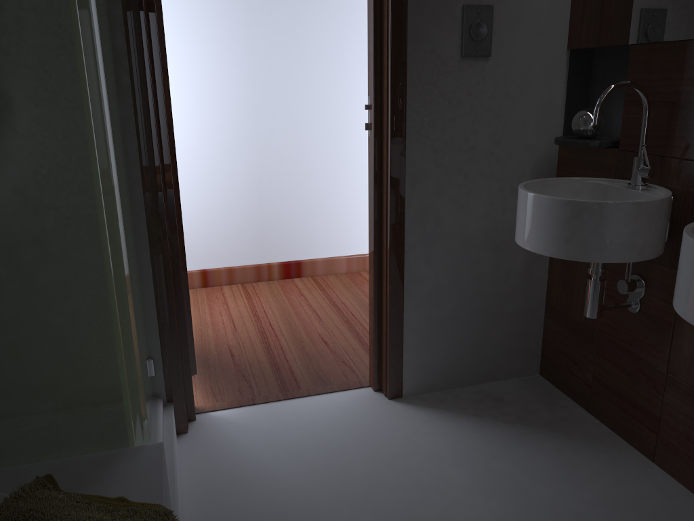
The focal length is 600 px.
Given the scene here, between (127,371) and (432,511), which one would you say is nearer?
(127,371)

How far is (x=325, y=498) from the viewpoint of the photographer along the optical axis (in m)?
1.77

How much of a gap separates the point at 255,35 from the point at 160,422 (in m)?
2.26

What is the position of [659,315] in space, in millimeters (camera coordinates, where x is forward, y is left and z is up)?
(1822, -948, -165)

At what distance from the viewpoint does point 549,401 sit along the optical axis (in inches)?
89.8

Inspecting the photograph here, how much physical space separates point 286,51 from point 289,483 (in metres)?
2.41

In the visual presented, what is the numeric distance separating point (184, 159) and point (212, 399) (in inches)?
62.1

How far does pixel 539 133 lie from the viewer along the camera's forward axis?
219 centimetres

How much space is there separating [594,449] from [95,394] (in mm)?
1572

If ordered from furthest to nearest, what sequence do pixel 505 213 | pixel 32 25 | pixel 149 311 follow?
pixel 505 213, pixel 149 311, pixel 32 25

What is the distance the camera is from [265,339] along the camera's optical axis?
2.86 meters

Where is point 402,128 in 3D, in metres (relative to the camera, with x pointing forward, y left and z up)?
(2.03, -0.19, 0.45)

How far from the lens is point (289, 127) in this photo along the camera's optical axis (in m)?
3.50

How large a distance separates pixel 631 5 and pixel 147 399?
1.86m

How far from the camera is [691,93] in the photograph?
1639 mm

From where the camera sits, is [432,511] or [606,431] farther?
[606,431]

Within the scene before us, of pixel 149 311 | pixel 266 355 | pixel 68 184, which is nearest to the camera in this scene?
pixel 68 184

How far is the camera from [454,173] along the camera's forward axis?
213cm

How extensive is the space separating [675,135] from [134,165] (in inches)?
62.3

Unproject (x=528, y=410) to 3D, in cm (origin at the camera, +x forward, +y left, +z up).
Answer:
(222, -67, -56)

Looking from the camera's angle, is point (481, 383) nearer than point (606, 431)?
No

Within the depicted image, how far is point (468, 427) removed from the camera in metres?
2.12

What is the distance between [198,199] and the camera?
3465 mm
